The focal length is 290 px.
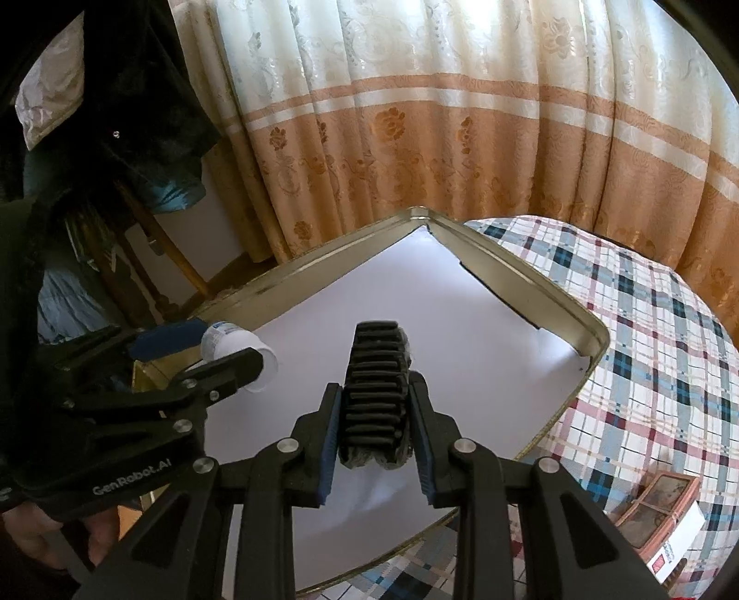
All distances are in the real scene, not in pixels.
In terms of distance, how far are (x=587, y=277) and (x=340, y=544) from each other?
0.307m

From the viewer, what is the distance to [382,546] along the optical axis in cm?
11.4

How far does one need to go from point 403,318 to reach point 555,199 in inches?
16.74

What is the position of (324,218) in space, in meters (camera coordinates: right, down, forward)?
(-0.159, -0.332, 0.896)

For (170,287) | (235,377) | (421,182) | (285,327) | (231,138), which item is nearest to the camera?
(235,377)

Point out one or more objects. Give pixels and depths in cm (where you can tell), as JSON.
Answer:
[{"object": "black toothed brush", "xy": [377, 369], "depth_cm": 11.7}, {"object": "tray", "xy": [508, 263], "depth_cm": 19.1}, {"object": "plaid tablecloth", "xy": [646, 369]}, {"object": "bottle", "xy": [235, 346]}, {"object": "small framed box", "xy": [660, 513]}]

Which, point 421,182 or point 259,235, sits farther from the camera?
point 259,235

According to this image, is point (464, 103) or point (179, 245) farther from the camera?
point (179, 245)

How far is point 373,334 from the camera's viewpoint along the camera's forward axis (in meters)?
0.129

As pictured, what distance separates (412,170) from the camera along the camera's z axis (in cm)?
60.2

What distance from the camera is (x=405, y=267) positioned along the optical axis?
0.791 ft

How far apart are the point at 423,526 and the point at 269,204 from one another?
108.6 cm

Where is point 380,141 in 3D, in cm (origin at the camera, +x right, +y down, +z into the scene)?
(1.7, -38.7, 53.2)

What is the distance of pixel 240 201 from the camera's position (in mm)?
1040

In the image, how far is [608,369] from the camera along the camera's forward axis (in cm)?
16.4

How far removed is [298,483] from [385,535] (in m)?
0.094

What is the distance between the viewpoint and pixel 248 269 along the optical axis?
129.6 cm

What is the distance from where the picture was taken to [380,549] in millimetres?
113
